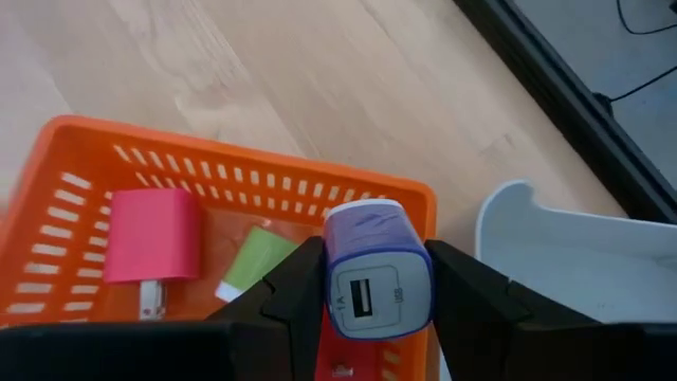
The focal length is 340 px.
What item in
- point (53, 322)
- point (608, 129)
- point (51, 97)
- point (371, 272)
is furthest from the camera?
point (608, 129)

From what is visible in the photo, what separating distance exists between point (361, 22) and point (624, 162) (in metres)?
0.19

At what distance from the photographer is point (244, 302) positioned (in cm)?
6.5

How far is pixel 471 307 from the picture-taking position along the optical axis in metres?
0.07

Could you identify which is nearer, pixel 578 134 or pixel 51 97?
pixel 51 97

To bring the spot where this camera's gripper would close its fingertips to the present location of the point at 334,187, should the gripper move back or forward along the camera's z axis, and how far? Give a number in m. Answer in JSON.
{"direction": "forward", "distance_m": 0.036}

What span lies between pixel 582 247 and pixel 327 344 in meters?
0.16

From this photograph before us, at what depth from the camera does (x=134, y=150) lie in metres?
0.14

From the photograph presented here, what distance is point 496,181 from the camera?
21.4cm

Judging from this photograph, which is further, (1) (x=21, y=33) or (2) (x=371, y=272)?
(1) (x=21, y=33)

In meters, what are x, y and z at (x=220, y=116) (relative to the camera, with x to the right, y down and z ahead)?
(-0.068, -0.043, 0.194)

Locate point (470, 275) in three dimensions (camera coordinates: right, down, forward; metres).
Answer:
(0.029, 0.018, 0.076)

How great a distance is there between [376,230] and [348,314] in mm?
23

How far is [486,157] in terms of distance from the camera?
217 mm

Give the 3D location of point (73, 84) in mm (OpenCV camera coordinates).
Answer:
(-145, -59, 184)

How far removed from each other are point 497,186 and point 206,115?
17.9cm

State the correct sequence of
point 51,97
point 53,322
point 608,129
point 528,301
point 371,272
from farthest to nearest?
point 608,129 > point 51,97 > point 53,322 > point 371,272 > point 528,301

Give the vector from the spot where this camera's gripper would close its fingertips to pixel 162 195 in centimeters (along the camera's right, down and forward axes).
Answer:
(-8.6, -1.8, 3.4)

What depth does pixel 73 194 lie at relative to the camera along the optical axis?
0.14 m

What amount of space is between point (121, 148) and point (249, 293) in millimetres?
103

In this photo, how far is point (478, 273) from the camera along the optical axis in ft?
0.25

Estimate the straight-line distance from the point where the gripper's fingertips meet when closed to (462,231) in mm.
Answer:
110

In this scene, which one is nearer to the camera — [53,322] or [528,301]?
[528,301]

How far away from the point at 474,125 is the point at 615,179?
0.324 ft

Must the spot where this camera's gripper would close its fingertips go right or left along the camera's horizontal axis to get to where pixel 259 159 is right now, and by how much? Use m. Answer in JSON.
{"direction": "left", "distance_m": 0.042}

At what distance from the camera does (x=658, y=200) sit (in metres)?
0.21

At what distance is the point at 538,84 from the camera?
23.1cm
